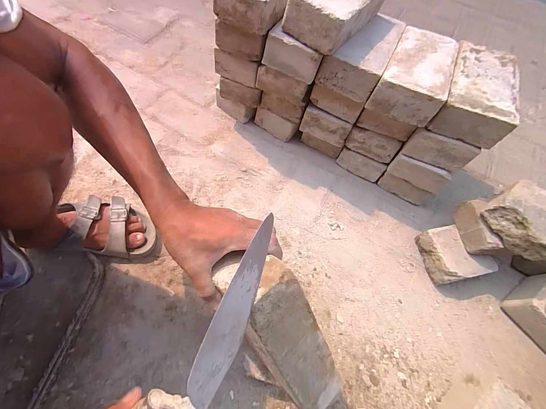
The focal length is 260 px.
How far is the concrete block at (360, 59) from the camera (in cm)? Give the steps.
Edge pixels: (379, 14), (339, 93)
Actual size ≈ 17.2 cm
Size in pixels = √((379 - 339)² + (93 - 14)²) = 89 px
Distance from the camera = focal length · actual size / size in pixels = 260 · 17.2 / 89 = 50.2 cm
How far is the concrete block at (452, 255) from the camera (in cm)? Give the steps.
Edge pixels: (429, 277), (496, 261)
Actual size ≈ 14.3 cm
Size in pixels = √((496 - 429)² + (277 - 261)²) = 69 px
Distance from the camera = focal length · actual size / size in pixels = 260 · 14.3 / 69 = 53.9 cm
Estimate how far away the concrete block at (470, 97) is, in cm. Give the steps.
Edge pixels: (497, 50), (465, 143)
Actual size ≈ 17.9 cm
Size in pixels = √((497 - 465)² + (143 - 50)²) = 98 px
Distance from the camera = focal length · actual size / size in pixels = 260 · 17.9 / 98 = 47.5 cm
